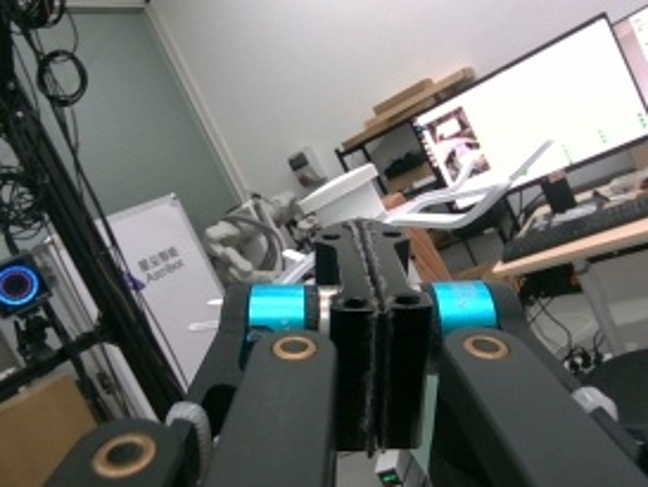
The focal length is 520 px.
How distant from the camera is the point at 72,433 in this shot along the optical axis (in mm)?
1954

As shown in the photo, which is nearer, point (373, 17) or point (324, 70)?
point (373, 17)

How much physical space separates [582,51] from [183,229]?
73.62 inches

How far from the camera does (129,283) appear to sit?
146.9 cm

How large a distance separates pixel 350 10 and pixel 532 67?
70.91 inches

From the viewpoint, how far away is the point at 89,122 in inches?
123.19

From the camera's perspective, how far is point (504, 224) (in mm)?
2912

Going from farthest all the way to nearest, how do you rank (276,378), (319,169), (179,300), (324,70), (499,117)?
(319,169), (324,70), (179,300), (499,117), (276,378)

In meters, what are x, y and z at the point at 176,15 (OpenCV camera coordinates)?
(-1.071, -1.656, 3.700)

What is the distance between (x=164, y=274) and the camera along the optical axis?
93.39 inches

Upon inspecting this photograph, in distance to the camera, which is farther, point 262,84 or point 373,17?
point 262,84

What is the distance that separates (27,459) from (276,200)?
6.751 feet

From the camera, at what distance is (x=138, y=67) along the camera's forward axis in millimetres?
3531

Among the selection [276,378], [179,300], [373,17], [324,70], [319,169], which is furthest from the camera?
[319,169]

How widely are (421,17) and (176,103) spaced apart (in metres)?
1.824

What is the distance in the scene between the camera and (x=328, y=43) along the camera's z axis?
314.9 centimetres

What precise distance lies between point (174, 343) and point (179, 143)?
69.21 inches

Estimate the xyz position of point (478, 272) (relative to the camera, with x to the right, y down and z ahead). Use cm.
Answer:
(82.9, 15.4, 281.6)

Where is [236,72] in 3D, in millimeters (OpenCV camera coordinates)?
(-615, -1192, 3576)

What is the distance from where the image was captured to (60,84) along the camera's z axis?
4.558ft

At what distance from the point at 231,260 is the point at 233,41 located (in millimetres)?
1605

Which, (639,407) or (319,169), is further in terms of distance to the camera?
(319,169)

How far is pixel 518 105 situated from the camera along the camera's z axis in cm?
154.1
